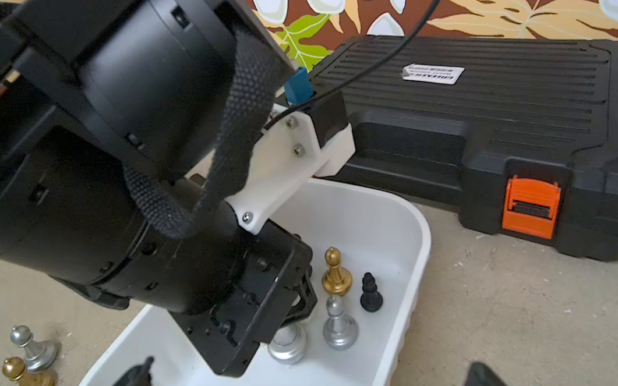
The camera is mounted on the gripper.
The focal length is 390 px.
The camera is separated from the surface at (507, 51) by 45.7 cm.
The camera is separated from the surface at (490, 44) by 48.0 cm.
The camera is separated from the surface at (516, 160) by 30.6 cm.
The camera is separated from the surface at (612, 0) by 43.4 cm.
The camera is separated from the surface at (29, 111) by 11.7 cm.
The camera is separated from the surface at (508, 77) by 41.0 cm.
